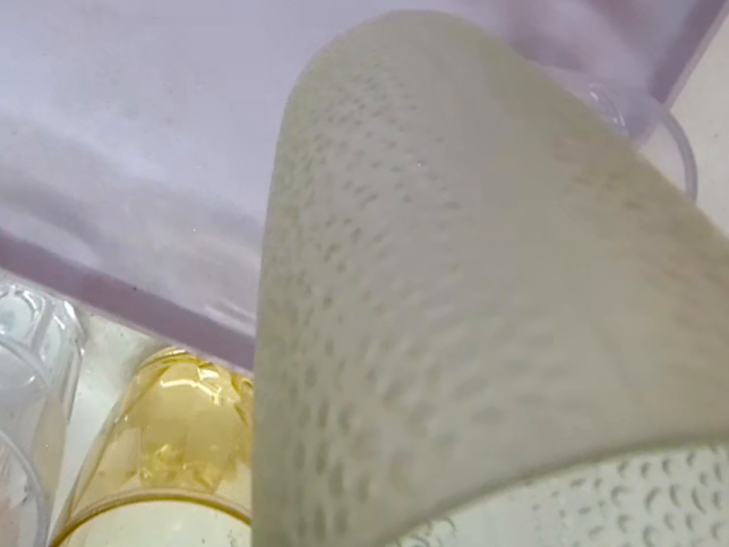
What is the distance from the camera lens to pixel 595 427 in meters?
0.07

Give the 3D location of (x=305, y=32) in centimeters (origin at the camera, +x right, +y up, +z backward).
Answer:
(-2.2, 7.8, -25.4)

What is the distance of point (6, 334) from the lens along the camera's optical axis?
0.789ft

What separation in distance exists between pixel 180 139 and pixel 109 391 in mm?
109

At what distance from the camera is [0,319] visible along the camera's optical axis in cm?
24.5

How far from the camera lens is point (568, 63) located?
27.1 centimetres

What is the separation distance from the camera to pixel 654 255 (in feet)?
0.29

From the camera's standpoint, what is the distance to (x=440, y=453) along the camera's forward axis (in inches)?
2.92

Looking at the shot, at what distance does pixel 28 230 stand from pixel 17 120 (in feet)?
0.13

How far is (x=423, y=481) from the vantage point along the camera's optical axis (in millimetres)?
73

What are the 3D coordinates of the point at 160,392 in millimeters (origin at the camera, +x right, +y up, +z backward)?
(-75, -39, -272)

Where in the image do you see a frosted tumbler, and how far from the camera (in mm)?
(567, 424), 72 mm

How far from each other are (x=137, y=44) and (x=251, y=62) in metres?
0.04

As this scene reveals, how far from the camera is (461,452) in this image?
0.240ft

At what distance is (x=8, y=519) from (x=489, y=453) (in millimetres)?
240
